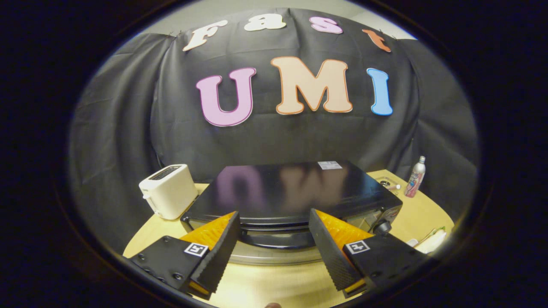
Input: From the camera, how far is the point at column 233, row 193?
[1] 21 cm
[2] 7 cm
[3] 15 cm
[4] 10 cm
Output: [1] 21 cm
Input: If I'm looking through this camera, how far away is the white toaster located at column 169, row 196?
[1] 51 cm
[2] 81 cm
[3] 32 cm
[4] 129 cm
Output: [3] 32 cm
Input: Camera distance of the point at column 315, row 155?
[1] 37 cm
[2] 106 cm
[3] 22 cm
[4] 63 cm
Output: [4] 63 cm
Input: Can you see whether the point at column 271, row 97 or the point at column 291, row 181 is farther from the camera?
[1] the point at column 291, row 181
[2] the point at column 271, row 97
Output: [2] the point at column 271, row 97
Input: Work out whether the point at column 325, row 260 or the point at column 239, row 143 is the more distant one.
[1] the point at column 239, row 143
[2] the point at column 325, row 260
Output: [1] the point at column 239, row 143
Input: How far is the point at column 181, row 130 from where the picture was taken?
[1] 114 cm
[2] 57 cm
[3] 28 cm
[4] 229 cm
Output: [2] 57 cm
